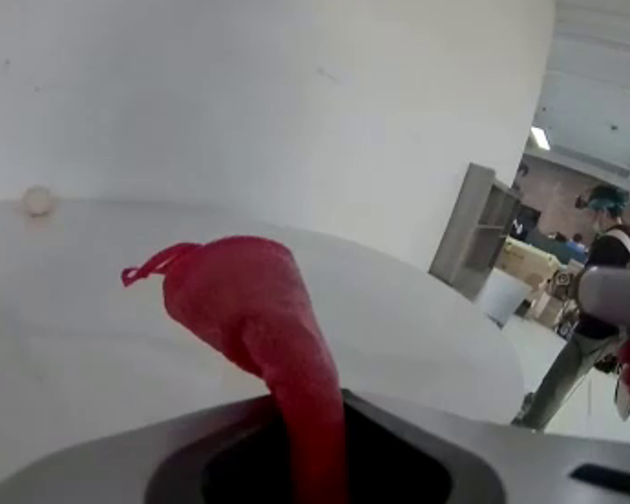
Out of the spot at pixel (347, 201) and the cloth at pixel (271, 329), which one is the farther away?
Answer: The spot at pixel (347, 201) sits farther back.
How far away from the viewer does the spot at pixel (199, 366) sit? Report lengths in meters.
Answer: Roughly 0.192 m.
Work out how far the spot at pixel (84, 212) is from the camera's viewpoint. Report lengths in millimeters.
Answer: It's roughly 339 mm from the lens.
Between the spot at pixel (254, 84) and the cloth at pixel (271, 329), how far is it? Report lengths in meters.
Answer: Looks like 0.522 m.
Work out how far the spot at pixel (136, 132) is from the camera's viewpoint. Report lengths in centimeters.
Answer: I'd estimate 38.5 cm.
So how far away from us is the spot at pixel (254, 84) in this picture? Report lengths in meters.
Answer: Estimated at 0.472 m.
